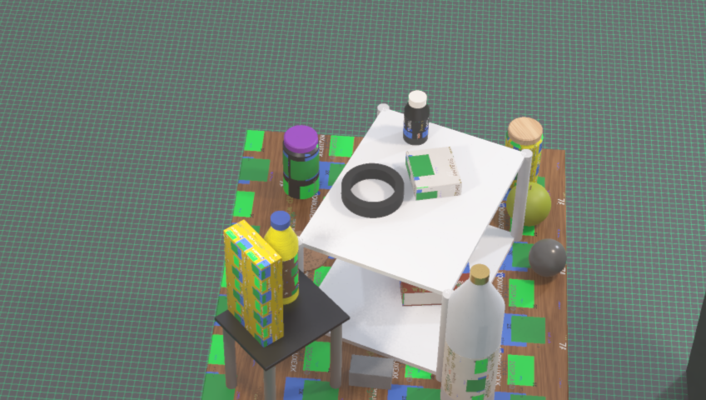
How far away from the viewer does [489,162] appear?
2950mm

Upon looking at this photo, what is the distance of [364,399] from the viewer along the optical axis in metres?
2.862

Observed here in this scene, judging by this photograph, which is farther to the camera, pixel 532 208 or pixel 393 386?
pixel 532 208

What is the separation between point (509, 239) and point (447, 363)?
40.1 centimetres

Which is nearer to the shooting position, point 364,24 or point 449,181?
point 449,181

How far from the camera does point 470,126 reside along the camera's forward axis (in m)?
4.248

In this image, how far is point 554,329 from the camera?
2.972m

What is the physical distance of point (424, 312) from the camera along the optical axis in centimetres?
298.2

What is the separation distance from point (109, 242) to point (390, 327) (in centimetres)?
118.4

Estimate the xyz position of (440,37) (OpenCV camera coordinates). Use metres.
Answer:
(0.225, -0.417, 4.476)

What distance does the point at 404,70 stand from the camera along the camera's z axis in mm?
4385

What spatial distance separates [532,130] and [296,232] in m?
0.459

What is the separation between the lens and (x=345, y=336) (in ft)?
9.654

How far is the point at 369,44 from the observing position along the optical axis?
4.451 meters

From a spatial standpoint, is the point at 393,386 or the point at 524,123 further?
the point at 524,123

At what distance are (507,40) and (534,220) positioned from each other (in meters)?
1.444

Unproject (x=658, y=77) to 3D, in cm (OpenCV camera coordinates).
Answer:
(76.8, -30.6, 438.1)
